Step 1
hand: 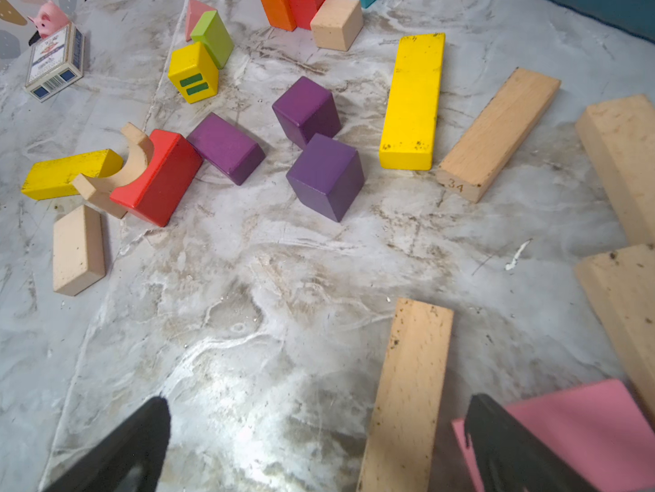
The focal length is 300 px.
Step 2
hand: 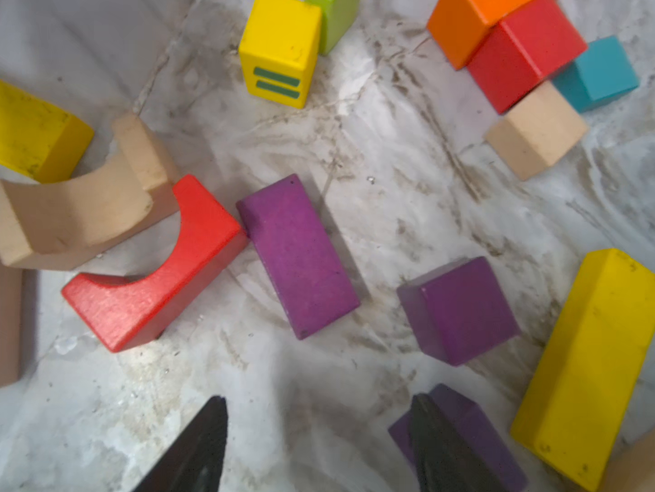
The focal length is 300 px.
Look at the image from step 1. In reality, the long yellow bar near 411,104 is 2.9 centimeters wide.
